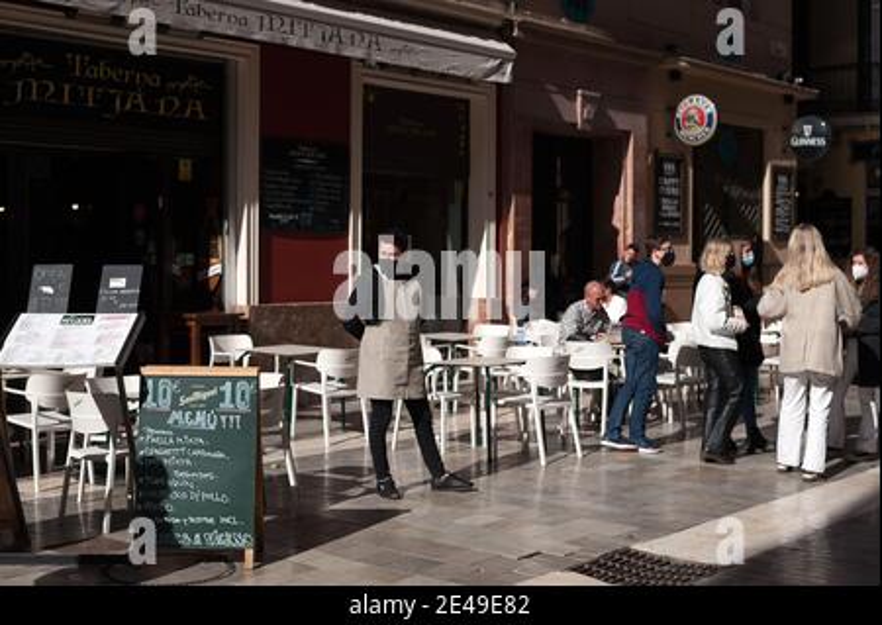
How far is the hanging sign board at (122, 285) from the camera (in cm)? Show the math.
Edge pixels: (119, 264), (119, 313)
Real size ≈ 30.7 cm
Size in pixels = 313 − 264 = 49 px
Focal length ≈ 1150 px
Distance = focal length × real size ÷ size in pixels = 1150 × 30.7 ÷ 49 = 720.5 cm
